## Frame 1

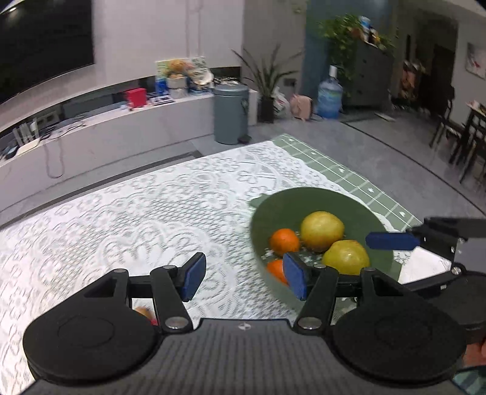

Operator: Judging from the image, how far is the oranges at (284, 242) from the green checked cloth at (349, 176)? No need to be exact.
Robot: 13 inches
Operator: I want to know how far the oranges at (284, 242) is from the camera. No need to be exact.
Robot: 12 inches
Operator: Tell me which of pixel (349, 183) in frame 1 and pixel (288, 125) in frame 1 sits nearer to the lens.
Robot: Pixel (349, 183) in frame 1
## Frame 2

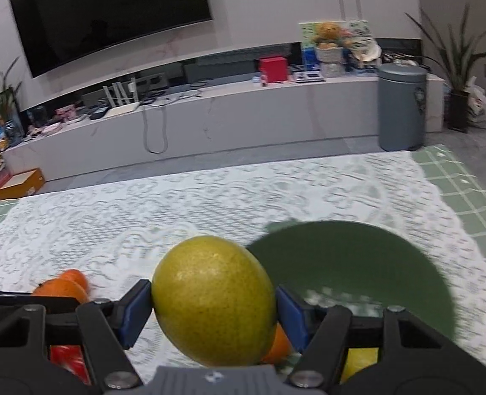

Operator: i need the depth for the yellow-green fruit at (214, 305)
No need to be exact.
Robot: 4 inches
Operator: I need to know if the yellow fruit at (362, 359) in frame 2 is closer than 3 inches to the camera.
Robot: Nope
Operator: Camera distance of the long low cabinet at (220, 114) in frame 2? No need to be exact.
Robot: 63 inches
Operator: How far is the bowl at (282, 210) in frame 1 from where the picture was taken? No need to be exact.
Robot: 13 inches
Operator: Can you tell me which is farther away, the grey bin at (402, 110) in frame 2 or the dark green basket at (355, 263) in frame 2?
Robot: The grey bin
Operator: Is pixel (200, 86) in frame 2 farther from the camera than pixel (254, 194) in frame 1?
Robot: Yep
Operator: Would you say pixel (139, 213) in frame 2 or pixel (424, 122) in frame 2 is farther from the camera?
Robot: Pixel (424, 122) in frame 2
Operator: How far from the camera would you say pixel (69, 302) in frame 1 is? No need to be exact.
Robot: 2 inches
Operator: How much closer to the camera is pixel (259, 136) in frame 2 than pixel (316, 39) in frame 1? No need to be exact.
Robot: 10 inches
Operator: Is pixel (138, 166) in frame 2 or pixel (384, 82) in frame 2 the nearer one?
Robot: Pixel (384, 82) in frame 2
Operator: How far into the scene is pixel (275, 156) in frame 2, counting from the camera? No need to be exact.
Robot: 61 inches
